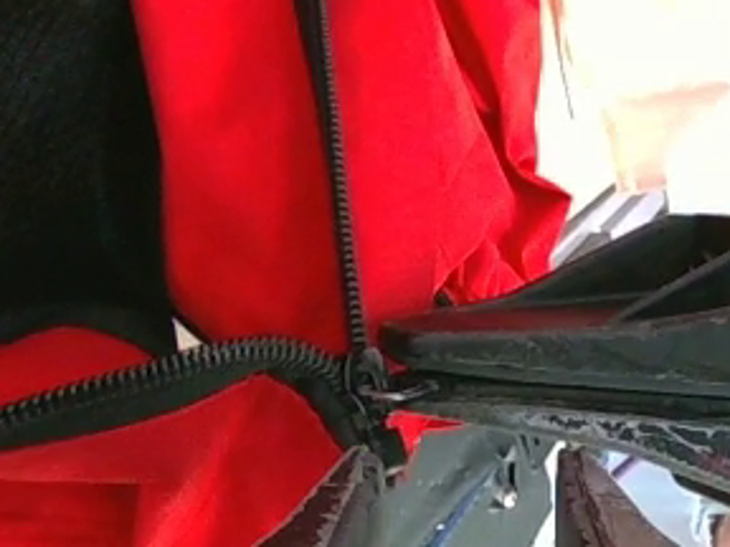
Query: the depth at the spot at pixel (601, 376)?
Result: About 15.3 cm
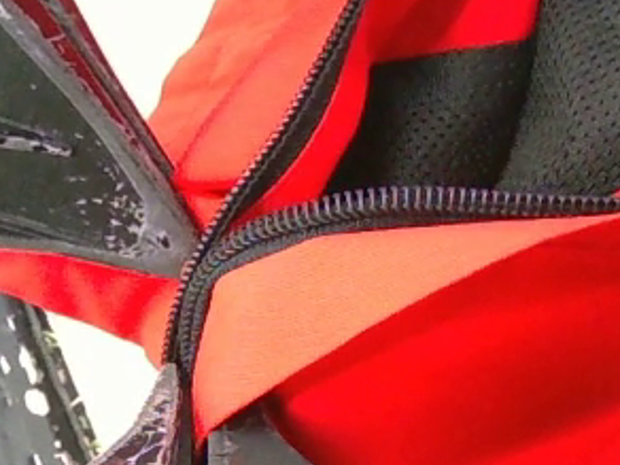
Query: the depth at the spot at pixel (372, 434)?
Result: About 13.3 cm
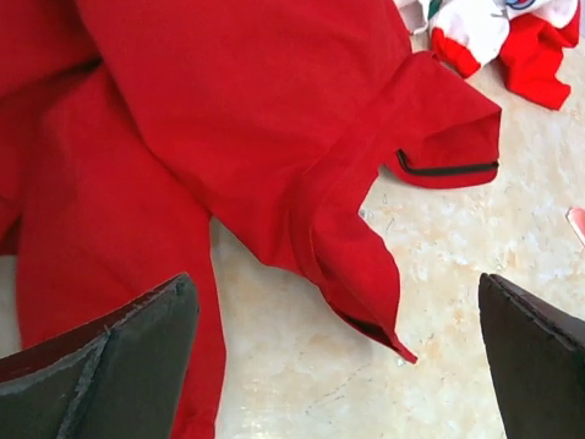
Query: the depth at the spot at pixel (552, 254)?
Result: About 53.7 cm
